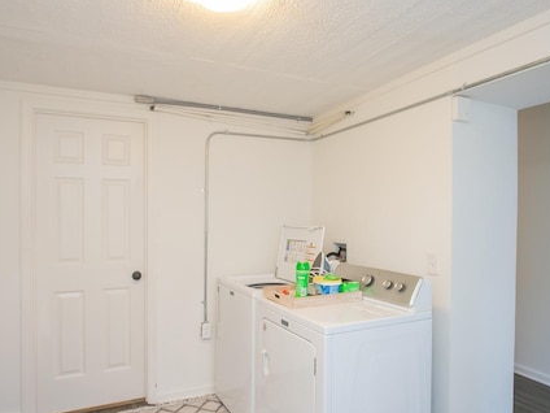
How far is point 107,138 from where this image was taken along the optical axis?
2844 mm

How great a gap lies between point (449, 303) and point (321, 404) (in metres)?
0.88

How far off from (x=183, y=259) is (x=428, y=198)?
1.75m

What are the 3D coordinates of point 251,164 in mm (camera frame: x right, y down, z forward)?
(-188, -330, 3193)

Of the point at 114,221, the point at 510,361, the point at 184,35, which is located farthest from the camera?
the point at 114,221

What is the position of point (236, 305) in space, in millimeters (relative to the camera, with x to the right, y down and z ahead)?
(-245, 643, 2554)

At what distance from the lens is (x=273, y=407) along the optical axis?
6.71 ft

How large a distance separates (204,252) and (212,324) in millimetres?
544

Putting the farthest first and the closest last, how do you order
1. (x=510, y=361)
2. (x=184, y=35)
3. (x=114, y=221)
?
(x=114, y=221) → (x=510, y=361) → (x=184, y=35)

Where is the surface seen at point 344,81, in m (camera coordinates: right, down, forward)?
(0.42, -0.76, 2.44)

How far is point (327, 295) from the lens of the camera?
211 centimetres

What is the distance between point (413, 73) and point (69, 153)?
2261 mm

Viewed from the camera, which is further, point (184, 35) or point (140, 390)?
point (140, 390)

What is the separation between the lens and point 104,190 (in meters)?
2.83

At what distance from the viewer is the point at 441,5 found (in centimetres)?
159

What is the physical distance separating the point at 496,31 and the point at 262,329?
73.0 inches

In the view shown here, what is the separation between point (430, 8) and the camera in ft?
5.28

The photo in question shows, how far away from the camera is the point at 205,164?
3.03 metres

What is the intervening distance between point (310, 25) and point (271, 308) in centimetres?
138

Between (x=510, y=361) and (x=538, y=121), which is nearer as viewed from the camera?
(x=510, y=361)

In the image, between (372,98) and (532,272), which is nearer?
(372,98)

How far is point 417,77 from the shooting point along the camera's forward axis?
2.27 m

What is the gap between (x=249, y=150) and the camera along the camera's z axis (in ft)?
10.5
